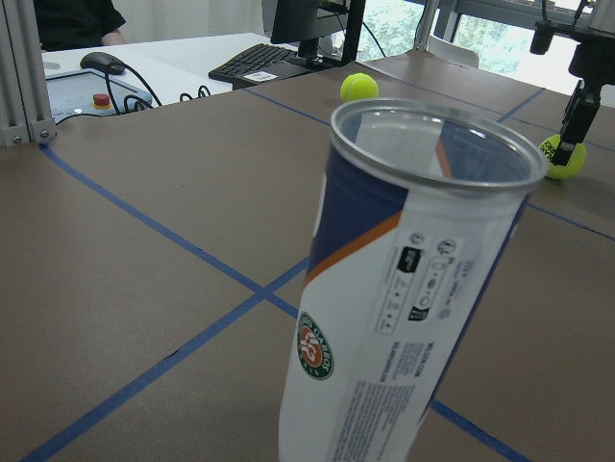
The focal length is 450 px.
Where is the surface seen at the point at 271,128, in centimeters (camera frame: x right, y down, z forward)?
(-5.7, -16.3, 69.9)

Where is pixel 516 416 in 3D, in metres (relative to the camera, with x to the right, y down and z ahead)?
(0.151, 0.132, 0.321)

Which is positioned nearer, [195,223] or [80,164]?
[195,223]

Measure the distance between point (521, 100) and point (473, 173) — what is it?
41.20 inches

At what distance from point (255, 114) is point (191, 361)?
51.1 centimetres

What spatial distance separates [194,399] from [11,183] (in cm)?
33.7

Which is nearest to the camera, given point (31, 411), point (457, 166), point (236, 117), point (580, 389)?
point (457, 166)

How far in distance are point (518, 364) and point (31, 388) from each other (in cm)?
35.7

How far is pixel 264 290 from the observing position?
0.39m

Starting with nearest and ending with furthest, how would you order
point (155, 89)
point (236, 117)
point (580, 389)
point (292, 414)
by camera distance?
point (292, 414) → point (580, 389) → point (236, 117) → point (155, 89)

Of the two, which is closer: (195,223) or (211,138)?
(195,223)

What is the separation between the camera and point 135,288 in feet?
1.21

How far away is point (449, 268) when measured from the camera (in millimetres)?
148

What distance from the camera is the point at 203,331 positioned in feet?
1.12

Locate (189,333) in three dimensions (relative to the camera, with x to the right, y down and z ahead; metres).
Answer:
(-0.090, 0.076, 0.339)

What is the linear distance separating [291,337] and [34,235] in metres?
0.26

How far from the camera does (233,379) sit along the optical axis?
0.31m

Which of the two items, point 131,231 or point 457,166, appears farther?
point 131,231

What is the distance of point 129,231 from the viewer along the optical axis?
0.43 meters

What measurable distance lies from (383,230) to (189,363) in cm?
22.5

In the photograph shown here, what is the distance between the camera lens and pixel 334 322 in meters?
0.17

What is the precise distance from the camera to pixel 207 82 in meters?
1.17

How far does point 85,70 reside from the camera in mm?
1007
